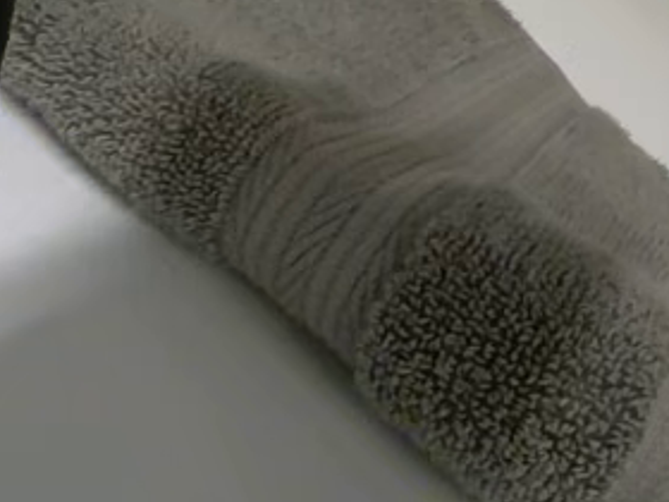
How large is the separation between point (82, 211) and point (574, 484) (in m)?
0.105

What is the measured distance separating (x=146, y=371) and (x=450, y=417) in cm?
5.5

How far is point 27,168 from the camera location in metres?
0.184

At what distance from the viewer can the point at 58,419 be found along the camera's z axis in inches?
6.14

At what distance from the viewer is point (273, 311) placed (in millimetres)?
187

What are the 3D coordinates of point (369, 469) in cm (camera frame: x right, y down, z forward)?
(0.7, 4.1, 17.8)

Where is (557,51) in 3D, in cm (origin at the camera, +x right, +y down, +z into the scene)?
(9.4, -8.3, 38.6)

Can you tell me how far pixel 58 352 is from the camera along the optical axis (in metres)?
0.164

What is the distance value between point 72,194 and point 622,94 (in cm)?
27.7

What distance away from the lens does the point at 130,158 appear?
191mm

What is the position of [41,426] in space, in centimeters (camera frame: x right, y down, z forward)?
(-4.6, 2.8, 15.4)

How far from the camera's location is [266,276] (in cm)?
18.5

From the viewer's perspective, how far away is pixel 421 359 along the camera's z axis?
175 millimetres

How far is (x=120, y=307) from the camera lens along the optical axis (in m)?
0.175

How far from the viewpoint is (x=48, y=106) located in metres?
0.196
